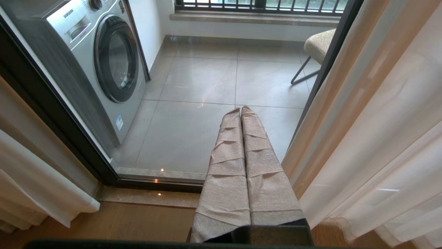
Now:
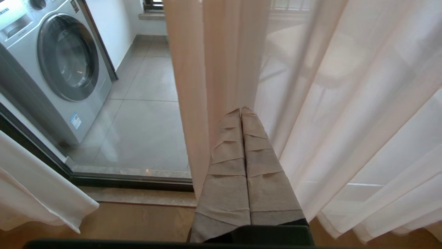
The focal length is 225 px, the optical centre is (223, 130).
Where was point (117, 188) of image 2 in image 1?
[163, 191]
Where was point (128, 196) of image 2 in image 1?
[175, 199]
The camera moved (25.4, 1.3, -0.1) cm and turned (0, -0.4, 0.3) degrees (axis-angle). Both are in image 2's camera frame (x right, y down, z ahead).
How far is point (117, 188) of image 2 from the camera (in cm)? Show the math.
In image 1: (163, 191)
Lens distortion: small
With the camera's turn undone = (163, 191) rotated by (0, 0.4, -0.3) degrees = (165, 191)
Parallax in x = 165 - 117 = 48 px
Pixels from centre = 165 - 223 = -58 px
Depth = (focal length * move right - pixels from centre * move ahead) / parallax = (225 * 25.4 - (-58) * (-0.1)) / 48 = (5715 - 5.8) / 48 = 5709.2 / 48 = 118.9 cm
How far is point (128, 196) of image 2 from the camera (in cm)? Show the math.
In image 1: (175, 199)
Lens distortion: small
With the camera's turn undone = (175, 199) rotated by (0, 0.4, -0.3) degrees = (177, 199)
Parallax in x = 177 - 128 = 49 px
Pixels from centre = 177 - 223 = -46 px
Depth = (focal length * move right - pixels from centre * move ahead) / parallax = (225 * 25.4 - (-46) * (-0.1)) / 49 = (5715 - 4.6) / 49 = 5710.4 / 49 = 116.5 cm
